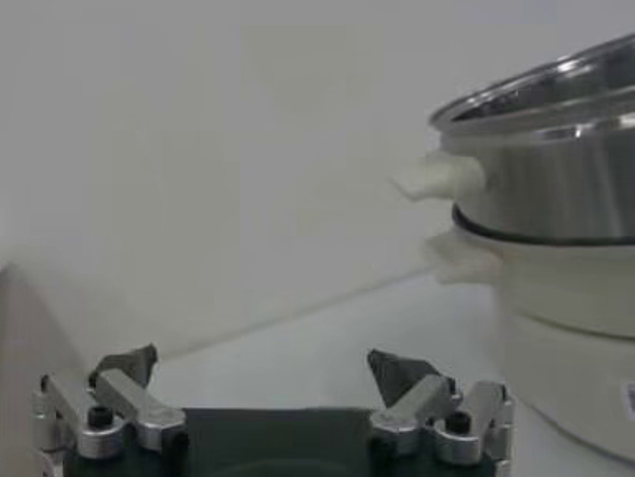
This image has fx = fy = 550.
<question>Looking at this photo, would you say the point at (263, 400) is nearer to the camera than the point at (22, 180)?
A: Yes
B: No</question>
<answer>A</answer>
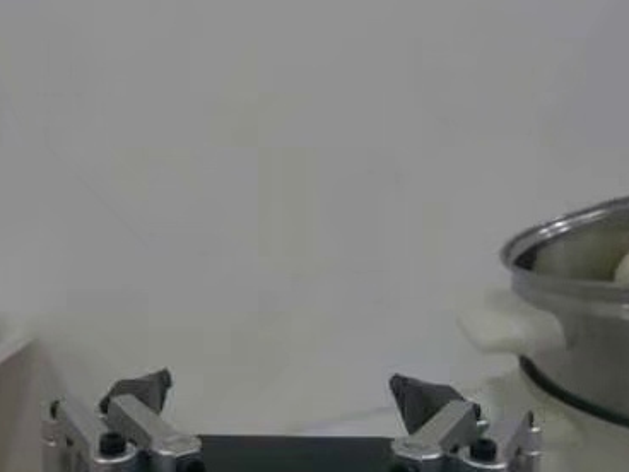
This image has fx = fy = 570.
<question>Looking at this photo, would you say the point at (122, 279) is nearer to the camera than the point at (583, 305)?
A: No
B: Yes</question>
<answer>A</answer>
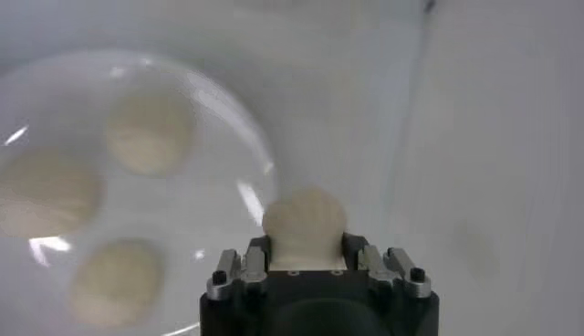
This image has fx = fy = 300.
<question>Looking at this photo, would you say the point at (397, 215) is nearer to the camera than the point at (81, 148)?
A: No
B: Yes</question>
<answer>A</answer>
